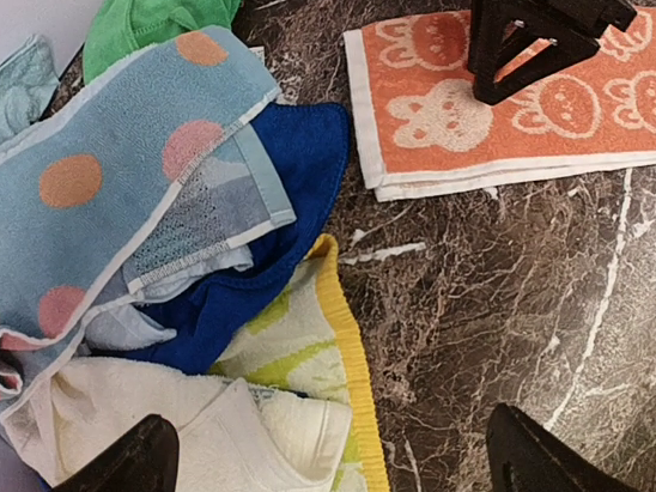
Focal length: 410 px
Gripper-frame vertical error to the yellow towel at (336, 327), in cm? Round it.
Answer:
Down by 6 centimetres.
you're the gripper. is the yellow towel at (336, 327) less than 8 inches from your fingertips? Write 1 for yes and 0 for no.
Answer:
1
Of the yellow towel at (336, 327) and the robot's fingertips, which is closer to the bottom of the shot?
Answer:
The robot's fingertips.
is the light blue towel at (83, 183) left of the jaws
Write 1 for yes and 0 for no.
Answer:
1
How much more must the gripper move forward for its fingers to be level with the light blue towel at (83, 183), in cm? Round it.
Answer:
Approximately 15 centimetres.
